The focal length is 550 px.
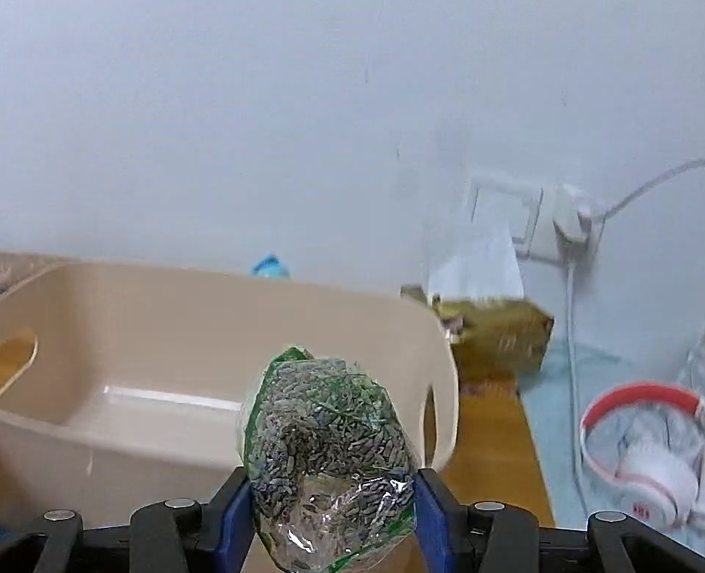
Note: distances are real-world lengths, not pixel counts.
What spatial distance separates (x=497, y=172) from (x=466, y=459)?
347mm

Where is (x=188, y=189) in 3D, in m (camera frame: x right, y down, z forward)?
(-0.203, -0.125, 0.663)

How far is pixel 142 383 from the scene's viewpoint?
1.407 ft

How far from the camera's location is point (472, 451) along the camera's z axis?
1.387 ft

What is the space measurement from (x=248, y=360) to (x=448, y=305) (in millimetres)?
202

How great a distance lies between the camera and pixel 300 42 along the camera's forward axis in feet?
1.923

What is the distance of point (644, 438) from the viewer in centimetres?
52.7

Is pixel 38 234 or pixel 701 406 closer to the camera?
pixel 701 406

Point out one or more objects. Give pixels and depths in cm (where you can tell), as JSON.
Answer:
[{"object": "tissue box", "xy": [498, 323], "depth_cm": 50.5}, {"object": "basket", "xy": [194, 309], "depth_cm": 40.5}, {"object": "charger cable", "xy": [660, 183]}]

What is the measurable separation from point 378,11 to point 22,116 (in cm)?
49.0

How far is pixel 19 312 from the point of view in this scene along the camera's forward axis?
13.28 inches

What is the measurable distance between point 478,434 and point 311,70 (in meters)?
0.429

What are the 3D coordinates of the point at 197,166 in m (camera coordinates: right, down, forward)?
(-0.189, -0.150, 0.652)

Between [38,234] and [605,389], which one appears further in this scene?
[38,234]

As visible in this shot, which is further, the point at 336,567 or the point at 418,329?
the point at 418,329

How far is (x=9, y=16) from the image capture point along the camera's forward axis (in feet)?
1.930

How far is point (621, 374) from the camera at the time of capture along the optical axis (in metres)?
0.647

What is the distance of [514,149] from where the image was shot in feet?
1.985
